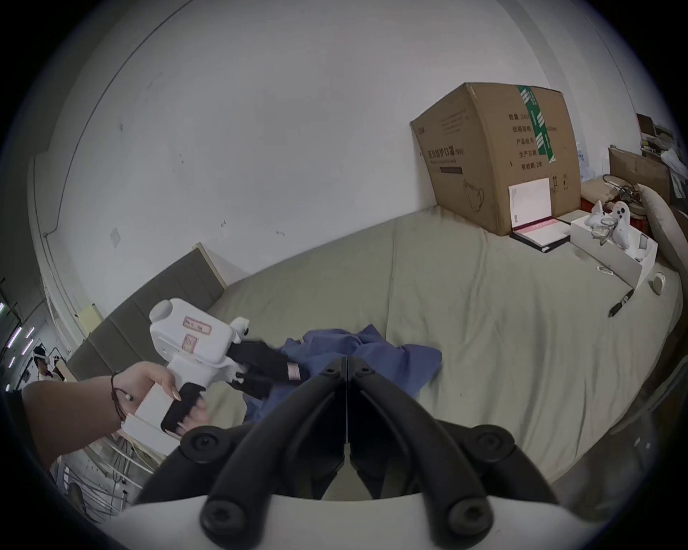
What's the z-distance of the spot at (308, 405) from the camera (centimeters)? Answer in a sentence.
In camera coordinates, the spot at (308, 405) has a depth of 6.5 cm.
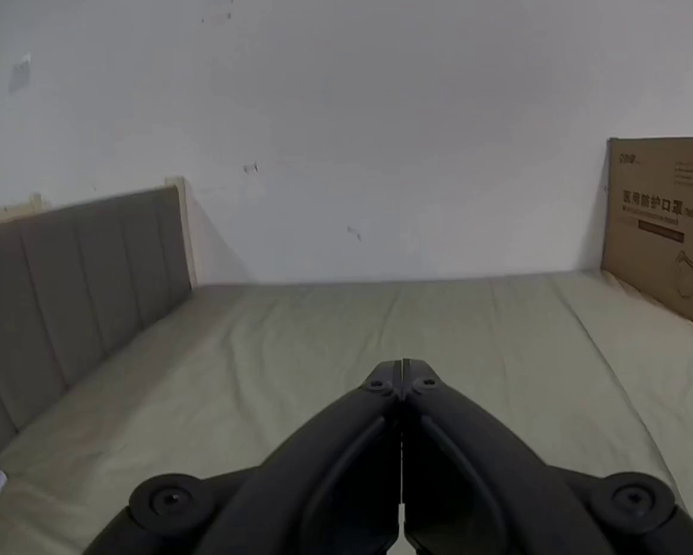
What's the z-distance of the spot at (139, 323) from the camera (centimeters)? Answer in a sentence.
In camera coordinates, the spot at (139, 323) has a depth of 82.2 cm.
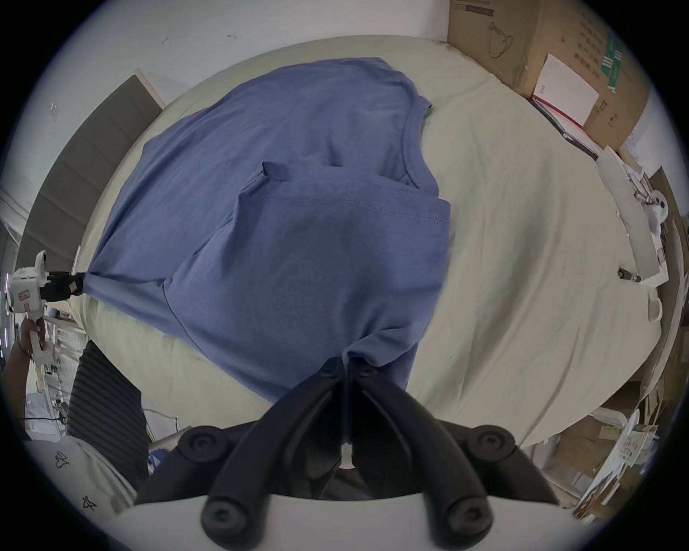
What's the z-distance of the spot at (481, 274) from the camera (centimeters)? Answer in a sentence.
In camera coordinates, the spot at (481, 274) has a depth of 12.7 cm.
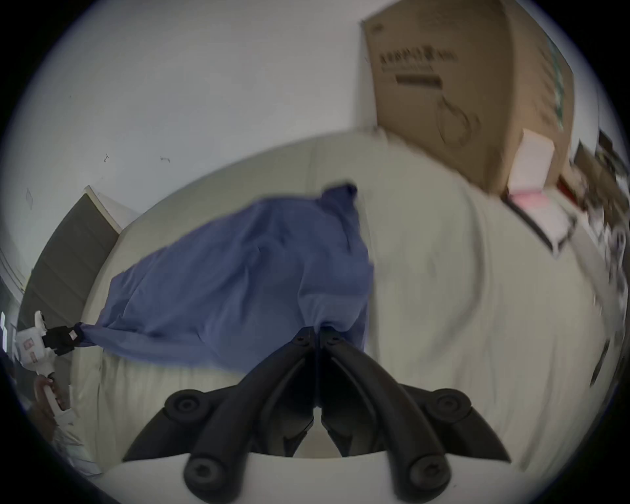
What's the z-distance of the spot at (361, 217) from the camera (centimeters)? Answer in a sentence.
In camera coordinates, the spot at (361, 217) has a depth of 26.0 cm.
